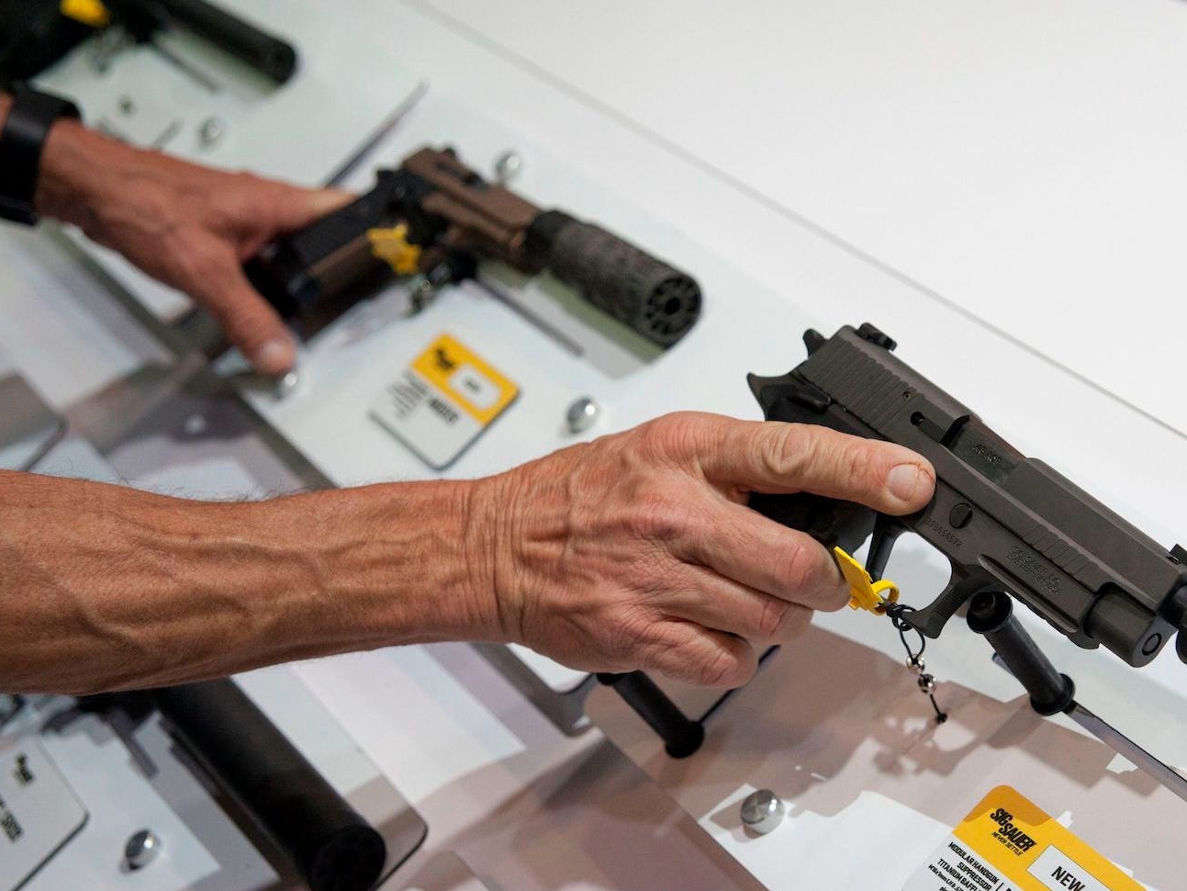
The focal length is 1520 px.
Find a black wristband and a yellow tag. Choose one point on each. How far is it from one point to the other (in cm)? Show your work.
Black wristband: pixel (23, 152), depth ~ 80.1 cm
Yellow tag: pixel (443, 400), depth ~ 71.1 cm
Offset in the image plane ~ 27.3 cm
Depth offset = 80.1 - 71.1 = 9.0 cm
Total distance = sqrt(offset in the image plane**2 + depth offset**2) = sqrt(27.3**2 + 9.0**2) = 28.7 cm
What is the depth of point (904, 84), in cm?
77.3
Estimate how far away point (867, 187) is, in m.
0.744
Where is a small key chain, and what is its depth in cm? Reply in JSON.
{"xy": [895, 614], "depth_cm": 54.7}
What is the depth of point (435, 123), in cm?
82.8
